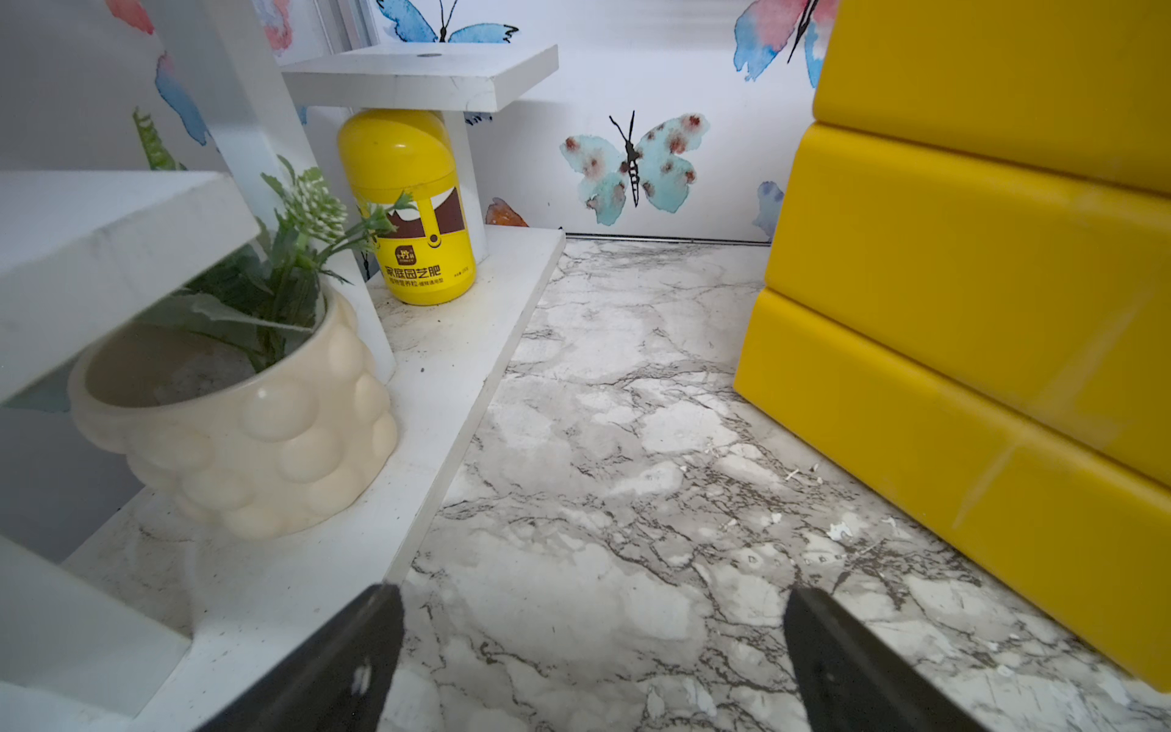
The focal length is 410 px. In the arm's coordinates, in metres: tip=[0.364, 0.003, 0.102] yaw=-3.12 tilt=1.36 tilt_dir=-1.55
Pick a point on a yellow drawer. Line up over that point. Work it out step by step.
Yellow drawer: at (1063, 522)
Spot straight below the gripper: (592, 721)
Error right in the picture: about 0.177 m
Error up in the picture: about 0.042 m
Picture right, in the arm's axes = (cos(yaw), sin(yaw)) = (cos(-3.12), sin(-3.12)) = (-1.000, -0.022)
Picture up, in the arm's axes = (-sin(yaw), cos(yaw)) = (0.022, -1.000)
Move = error right * picture right + error up * picture up = 0.177 * (-1.000, -0.022) + 0.042 * (0.022, -1.000) = (-0.176, -0.046) m
Target = tip + move = (0.364, 0.003) + (-0.176, -0.046) = (0.188, -0.043) m
Length of the move = sqrt((-0.176)^2 + (-0.046)^2) = 0.182 m
Lined up before moving (within 0.02 m)? 0.182 >= 0.02, so no
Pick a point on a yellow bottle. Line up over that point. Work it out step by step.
Yellow bottle: at (392, 143)
Spot straight below the gripper: (592, 721)
Error right in the picture: about -0.123 m
Error up in the picture: about 0.244 m
Picture right, in the arm's axes = (cos(yaw), sin(yaw)) = (cos(-3.12), sin(-3.12)) = (-1.000, -0.022)
Picture up, in the arm's axes = (-sin(yaw), cos(yaw)) = (0.022, -1.000)
Move = error right * picture right + error up * picture up = -0.123 * (-1.000, -0.022) + 0.244 * (0.022, -1.000) = (0.128, -0.241) m
Target = tip + move = (0.364, 0.003) + (0.128, -0.241) = (0.492, -0.238) m
Length of the move = sqrt(0.128^2 + (-0.241)^2) = 0.273 m
Lined up before moving (within 0.02 m)? 0.273 >= 0.02, so no
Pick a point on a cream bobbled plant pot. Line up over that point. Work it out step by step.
Cream bobbled plant pot: at (266, 453)
Spot straight below the gripper: (592, 721)
Error right in the picture: about -0.132 m
Error up in the picture: about 0.069 m
Picture right, in the arm's axes = (cos(yaw), sin(yaw)) = (cos(-3.12), sin(-3.12)) = (-1.000, -0.022)
Picture up, in the arm's axes = (-sin(yaw), cos(yaw)) = (0.022, -1.000)
Move = error right * picture right + error up * picture up = -0.132 * (-1.000, -0.022) + 0.069 * (0.022, -1.000) = (0.134, -0.066) m
Target = tip + move = (0.364, 0.003) + (0.134, -0.066) = (0.498, -0.063) m
Length of the move = sqrt(0.134^2 + (-0.066)^2) = 0.149 m
Lined up before moving (within 0.02 m)? 0.149 >= 0.02, so no
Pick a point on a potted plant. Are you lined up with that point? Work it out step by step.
Potted plant: at (238, 398)
Spot straight below the gripper: (592, 721)
Error right in the picture: about -0.131 m
Error up in the picture: about 0.071 m
Picture right, in the arm's axes = (cos(yaw), sin(yaw)) = (cos(-3.12), sin(-3.12)) = (-1.000, -0.022)
Picture up, in the arm's axes = (-sin(yaw), cos(yaw)) = (0.022, -1.000)
Move = error right * picture right + error up * picture up = -0.131 * (-1.000, -0.022) + 0.071 * (0.022, -1.000) = (0.133, -0.068) m
Target = tip + move = (0.364, 0.003) + (0.133, -0.068) = (0.497, -0.065) m
Length of the move = sqrt(0.133^2 + (-0.068)^2) = 0.149 m
Lined up (within 0.02 m)? 0.149 >= 0.02, so no
